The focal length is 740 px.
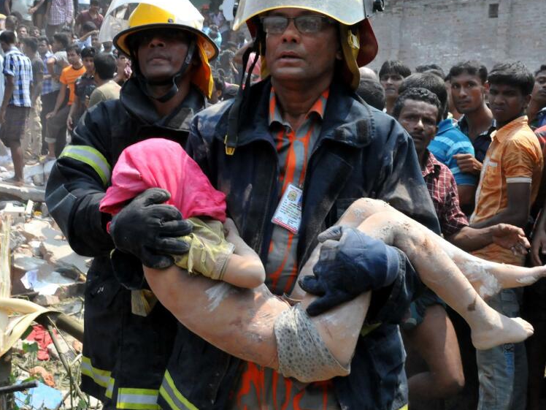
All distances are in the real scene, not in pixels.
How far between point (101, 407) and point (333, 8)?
2.62 metres

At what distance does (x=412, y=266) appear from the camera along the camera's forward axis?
2033mm

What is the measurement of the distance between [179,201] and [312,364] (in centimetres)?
56

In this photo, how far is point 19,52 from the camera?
10.5 meters

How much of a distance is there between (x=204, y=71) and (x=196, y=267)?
3.83ft

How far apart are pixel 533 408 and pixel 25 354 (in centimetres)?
316

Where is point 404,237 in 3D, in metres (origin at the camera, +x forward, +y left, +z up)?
(2.01, -0.35, -0.09)

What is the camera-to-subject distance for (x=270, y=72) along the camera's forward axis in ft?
7.49

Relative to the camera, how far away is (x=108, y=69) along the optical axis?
729cm

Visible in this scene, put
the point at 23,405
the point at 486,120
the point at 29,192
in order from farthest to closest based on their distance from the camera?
the point at 29,192, the point at 486,120, the point at 23,405

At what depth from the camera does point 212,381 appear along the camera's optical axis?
212cm

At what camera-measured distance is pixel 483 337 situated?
2.09 m

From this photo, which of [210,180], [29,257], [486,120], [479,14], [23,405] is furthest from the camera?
[479,14]

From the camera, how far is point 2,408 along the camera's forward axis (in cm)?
245

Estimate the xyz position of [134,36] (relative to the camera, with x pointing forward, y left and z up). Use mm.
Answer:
(2807, 527, 642)

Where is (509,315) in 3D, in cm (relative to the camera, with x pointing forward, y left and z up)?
(408, -127, -59)

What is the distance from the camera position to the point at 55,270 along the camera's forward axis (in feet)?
25.0

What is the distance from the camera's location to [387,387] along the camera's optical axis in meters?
2.13

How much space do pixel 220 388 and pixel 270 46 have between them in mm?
1005

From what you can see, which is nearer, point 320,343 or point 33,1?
point 320,343

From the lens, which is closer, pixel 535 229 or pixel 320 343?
pixel 320 343

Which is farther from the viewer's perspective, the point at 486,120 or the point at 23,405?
the point at 486,120

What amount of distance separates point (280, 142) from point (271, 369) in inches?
26.0
